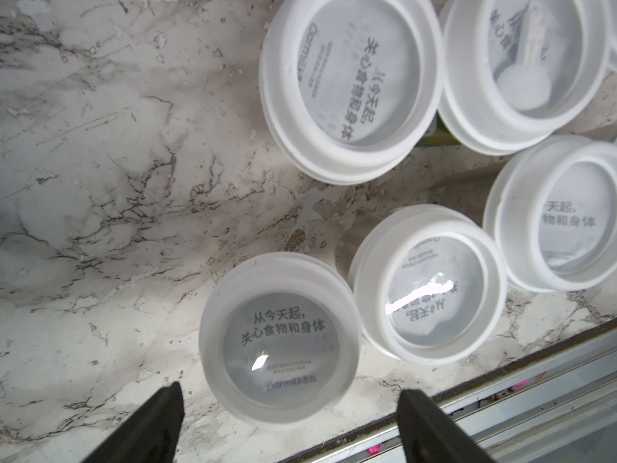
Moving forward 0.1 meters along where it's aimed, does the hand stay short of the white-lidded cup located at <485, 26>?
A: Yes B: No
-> B
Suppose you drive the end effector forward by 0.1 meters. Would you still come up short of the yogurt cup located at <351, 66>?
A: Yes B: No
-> B
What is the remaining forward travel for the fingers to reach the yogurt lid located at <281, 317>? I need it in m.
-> 0.016 meters
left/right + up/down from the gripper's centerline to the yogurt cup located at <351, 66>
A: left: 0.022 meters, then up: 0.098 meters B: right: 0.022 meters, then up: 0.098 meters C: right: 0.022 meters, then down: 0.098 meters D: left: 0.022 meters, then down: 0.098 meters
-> B
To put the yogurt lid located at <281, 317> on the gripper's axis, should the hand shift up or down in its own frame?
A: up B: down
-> A
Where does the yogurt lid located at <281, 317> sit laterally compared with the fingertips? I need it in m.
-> Left: 0.003 meters
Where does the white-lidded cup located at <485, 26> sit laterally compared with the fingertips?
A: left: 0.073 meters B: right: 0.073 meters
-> B
